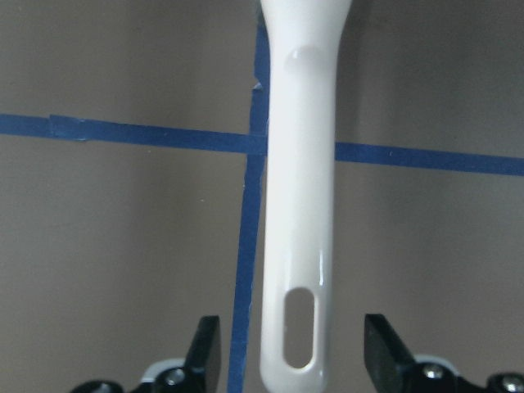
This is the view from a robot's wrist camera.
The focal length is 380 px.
Input: vertical offset of the brush handle at (304, 28) from the tool axis in the gripper's frame?
Output: Up: 0.118 meters
Input: How far do the fingertips need to slide left or right to match up with the brush handle at (304, 28)?
Output: Right: 0.002 meters
